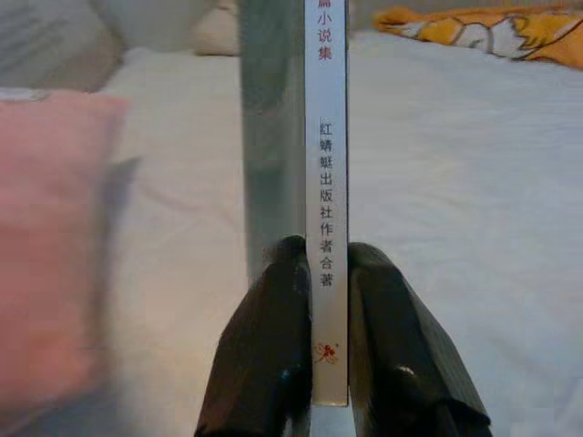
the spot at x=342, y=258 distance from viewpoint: 8 cm
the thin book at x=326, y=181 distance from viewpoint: 8 cm
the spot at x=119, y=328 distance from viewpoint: 26 cm
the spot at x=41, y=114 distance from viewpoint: 32 cm
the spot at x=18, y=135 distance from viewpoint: 29 cm
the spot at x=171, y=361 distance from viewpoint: 25 cm
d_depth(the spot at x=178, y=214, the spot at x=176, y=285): 8 cm
